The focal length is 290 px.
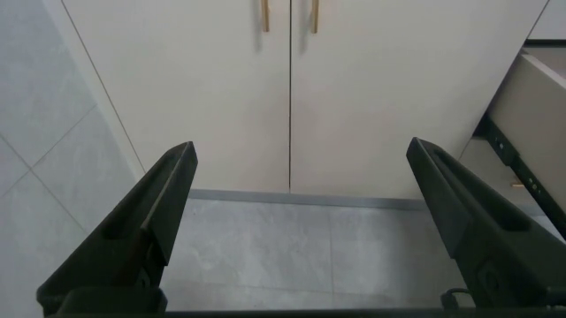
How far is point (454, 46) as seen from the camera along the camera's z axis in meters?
0.51

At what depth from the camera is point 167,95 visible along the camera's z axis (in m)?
0.62

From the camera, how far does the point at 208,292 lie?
2.377 ft

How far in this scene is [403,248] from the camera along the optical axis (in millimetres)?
798

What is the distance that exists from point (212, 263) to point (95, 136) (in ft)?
1.40

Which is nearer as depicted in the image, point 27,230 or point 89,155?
point 27,230

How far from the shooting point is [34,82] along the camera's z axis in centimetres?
50.2

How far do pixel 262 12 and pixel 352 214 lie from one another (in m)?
0.62

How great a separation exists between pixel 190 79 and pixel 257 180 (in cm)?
31.8

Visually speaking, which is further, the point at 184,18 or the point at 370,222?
the point at 370,222

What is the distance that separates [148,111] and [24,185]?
264mm

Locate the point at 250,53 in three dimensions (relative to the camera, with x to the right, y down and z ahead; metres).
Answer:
(-0.056, -0.204, 0.542)

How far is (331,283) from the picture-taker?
2.423 ft

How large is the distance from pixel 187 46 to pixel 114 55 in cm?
15.2

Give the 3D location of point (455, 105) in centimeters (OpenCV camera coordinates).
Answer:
(36.2, -11.5, 58.6)

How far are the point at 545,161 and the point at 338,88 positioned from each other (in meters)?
0.37

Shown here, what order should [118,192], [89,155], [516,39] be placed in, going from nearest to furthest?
[516,39]
[89,155]
[118,192]

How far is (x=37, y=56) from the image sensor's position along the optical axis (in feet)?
1.65

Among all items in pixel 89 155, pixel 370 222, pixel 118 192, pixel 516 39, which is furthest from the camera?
pixel 370 222

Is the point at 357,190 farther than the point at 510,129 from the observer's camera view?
Yes

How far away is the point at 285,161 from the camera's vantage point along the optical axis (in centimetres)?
72.8

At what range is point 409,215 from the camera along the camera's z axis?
2.847ft

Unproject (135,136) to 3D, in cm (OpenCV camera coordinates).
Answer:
(-35.5, -6.1, 70.5)
